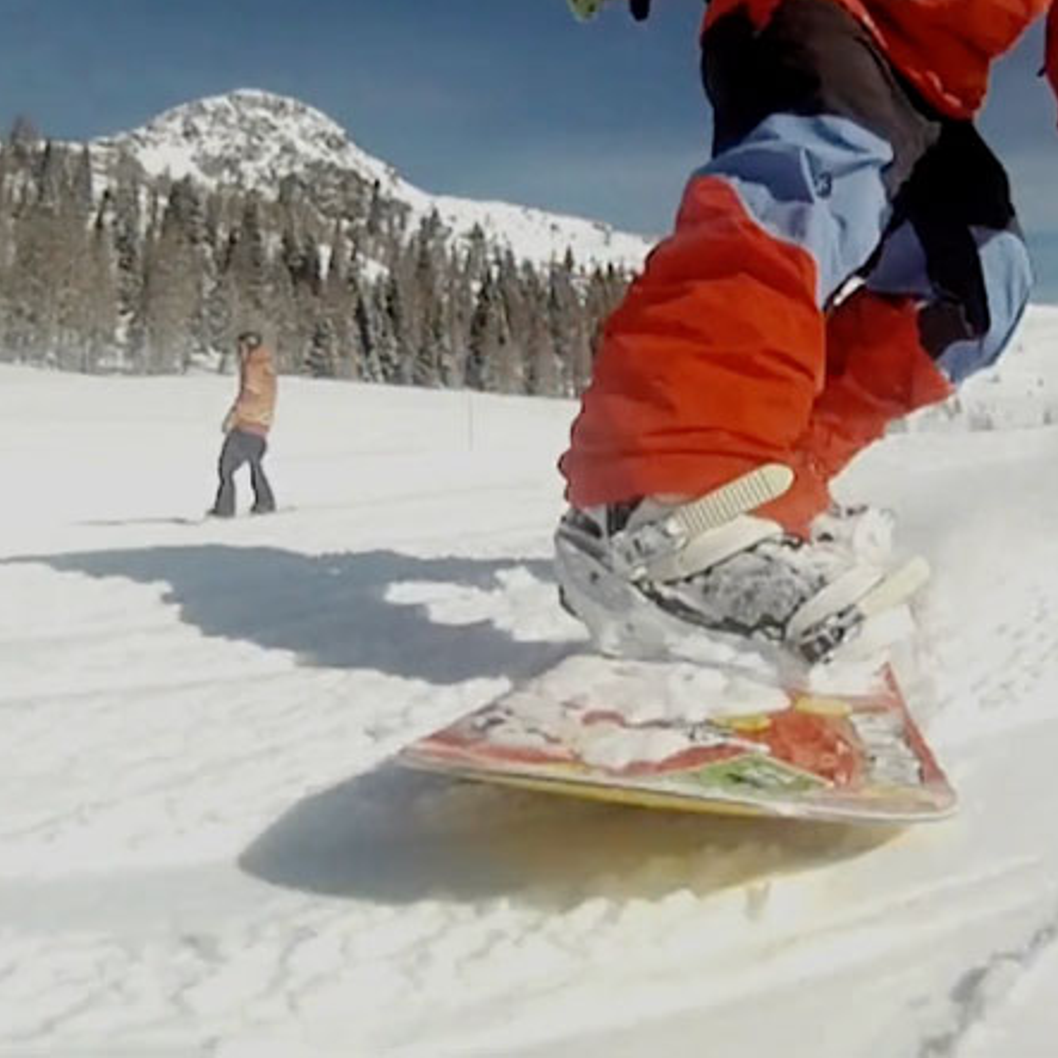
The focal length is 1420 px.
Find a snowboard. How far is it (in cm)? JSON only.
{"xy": [700, 743], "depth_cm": 95.9}
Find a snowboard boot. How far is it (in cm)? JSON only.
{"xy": [729, 581], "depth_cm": 100.6}
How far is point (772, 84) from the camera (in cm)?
103.7
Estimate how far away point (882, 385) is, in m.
1.124
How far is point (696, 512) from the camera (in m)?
1.004
